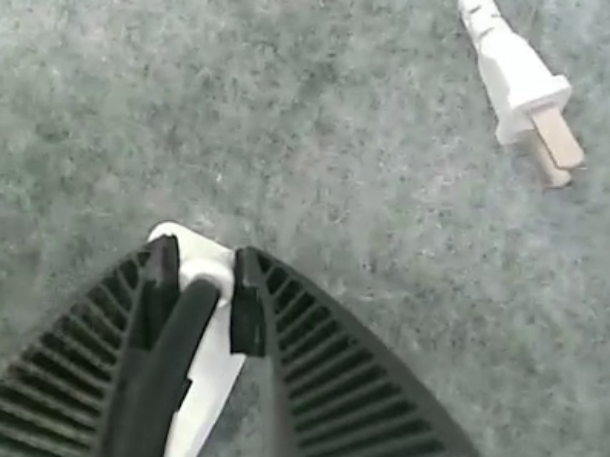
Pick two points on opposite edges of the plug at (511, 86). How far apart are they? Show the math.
Physical size ≈ 1.6 cm
Opposite edges: (487, 94), (553, 74)
Apparent size = √((553 − 487)² + (94 − 74)²) = 69 px
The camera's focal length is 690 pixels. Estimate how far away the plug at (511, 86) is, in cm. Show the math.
Depth = focal length × physical size / apparent size = 690 × 1.6 / 69 = 16.0 cm
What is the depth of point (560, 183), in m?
0.165
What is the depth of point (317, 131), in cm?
17.1
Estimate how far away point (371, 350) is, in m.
0.099
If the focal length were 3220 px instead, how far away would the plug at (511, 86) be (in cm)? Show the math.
Depth = focal length × physical size / apparent size = 3220 × 1.6 / 69 = 74.7 cm
